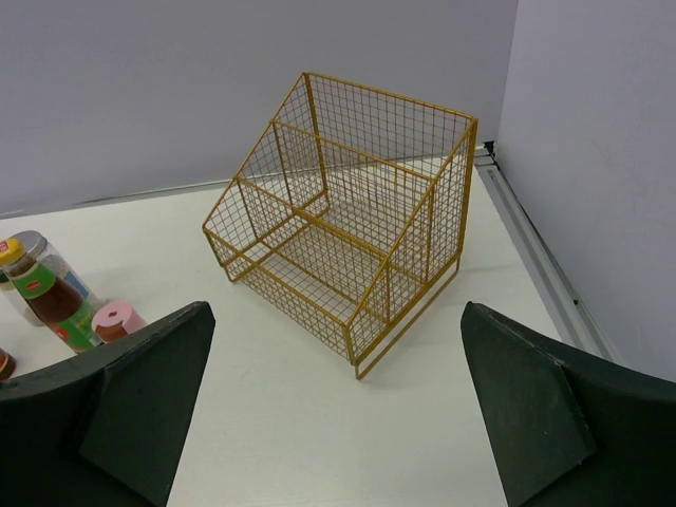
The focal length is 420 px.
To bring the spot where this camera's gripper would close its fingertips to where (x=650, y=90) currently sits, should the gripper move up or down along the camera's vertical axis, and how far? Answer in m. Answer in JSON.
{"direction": "up", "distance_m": 0.178}

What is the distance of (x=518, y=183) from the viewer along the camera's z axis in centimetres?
72.4

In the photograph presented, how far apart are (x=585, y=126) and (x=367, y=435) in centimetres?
45.3

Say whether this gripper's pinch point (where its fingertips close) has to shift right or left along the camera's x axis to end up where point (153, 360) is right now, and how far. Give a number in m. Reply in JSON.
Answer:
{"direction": "left", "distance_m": 0.046}

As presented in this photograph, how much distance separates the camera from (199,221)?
733mm

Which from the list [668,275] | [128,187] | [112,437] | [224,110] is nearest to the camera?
[112,437]

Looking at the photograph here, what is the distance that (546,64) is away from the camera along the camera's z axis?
1.913 ft

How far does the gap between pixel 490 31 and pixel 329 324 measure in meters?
0.527

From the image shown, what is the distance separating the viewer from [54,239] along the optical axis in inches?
29.75

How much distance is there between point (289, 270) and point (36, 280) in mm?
313

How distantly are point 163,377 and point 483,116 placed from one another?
0.776m

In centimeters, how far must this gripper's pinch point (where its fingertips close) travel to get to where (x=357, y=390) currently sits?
35.6

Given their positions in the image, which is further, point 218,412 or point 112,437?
point 218,412

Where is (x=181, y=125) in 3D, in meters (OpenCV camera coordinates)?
(-0.279, -0.231, 0.754)

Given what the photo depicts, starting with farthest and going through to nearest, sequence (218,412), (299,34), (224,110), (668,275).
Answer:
(224,110)
(299,34)
(218,412)
(668,275)

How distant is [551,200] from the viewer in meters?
0.615

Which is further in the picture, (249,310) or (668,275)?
(249,310)

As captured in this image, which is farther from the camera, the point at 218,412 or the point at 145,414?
the point at 218,412

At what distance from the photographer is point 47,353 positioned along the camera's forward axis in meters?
0.572

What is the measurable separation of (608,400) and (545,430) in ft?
0.083

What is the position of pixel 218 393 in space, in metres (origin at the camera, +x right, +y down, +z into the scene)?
(-0.139, 0.169, 0.496)

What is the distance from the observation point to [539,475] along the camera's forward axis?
0.293 ft

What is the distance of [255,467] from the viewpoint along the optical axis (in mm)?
432

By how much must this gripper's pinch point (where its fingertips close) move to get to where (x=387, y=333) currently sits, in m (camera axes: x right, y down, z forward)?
(0.062, 0.075, 0.344)

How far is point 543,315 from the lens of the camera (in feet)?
1.689

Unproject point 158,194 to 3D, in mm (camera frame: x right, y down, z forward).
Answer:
(-353, -115, 834)

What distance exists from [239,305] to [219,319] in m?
0.033
